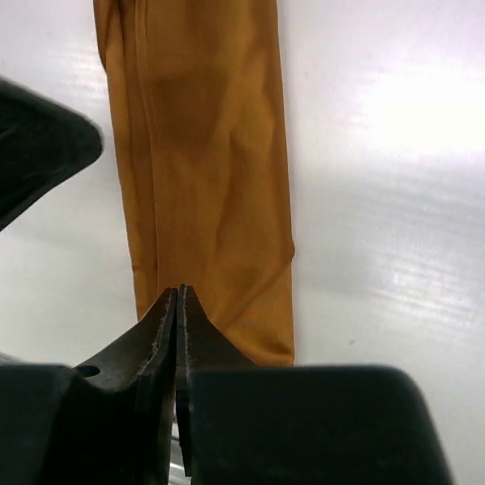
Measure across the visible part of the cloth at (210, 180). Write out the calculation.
True size: about 8.9 cm
Endpoints: (121, 187), (287, 175)
Size in pixels = sqrt((287 - 121)^2 + (187 - 175)^2) = 166 px
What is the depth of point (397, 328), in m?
0.21
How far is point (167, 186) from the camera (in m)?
0.21
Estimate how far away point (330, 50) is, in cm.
18.5
